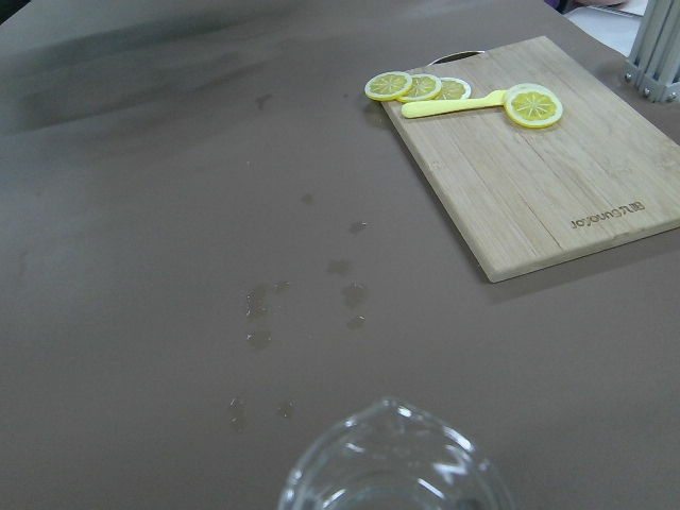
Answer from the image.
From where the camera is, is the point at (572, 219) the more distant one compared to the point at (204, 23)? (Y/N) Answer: N
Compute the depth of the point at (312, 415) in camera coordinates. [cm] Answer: 36.3 cm
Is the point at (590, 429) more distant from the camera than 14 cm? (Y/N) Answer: Y
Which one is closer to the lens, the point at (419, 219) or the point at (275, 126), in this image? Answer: the point at (419, 219)
